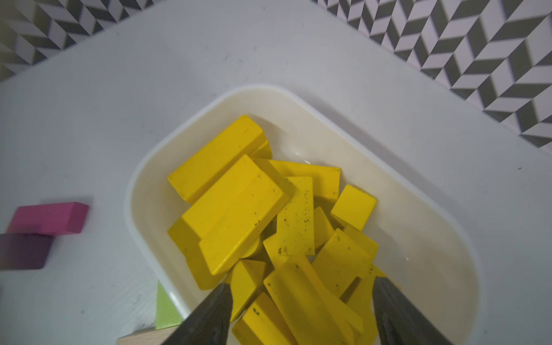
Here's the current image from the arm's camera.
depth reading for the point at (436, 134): 247 millimeters
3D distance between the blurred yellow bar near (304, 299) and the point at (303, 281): 10 millimeters
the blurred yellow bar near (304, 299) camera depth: 127 millimeters
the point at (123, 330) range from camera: 171 millimeters
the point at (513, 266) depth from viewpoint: 189 millimeters
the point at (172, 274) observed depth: 130 millimeters
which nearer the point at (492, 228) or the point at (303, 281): the point at (303, 281)
